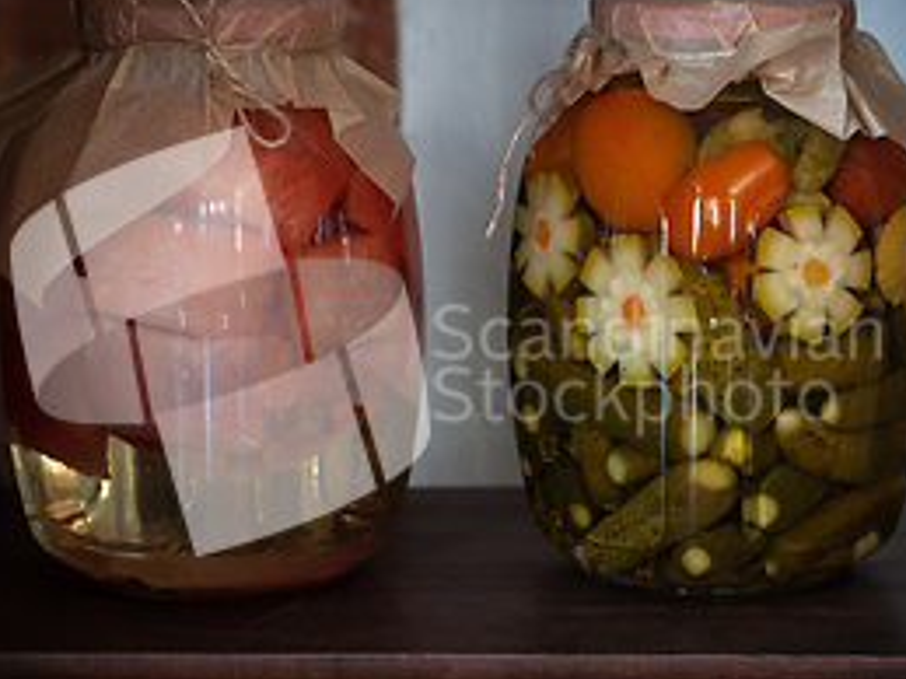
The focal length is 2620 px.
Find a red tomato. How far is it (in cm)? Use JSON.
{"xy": [299, 173], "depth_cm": 102.7}
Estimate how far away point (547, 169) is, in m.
1.05
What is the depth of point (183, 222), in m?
1.01
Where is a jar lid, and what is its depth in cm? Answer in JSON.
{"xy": [229, 15], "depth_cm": 101.1}
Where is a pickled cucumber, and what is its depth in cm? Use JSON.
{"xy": [662, 516], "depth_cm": 104.6}
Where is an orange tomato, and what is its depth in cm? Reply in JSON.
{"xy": [631, 155], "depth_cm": 101.7}
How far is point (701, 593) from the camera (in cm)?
106.1
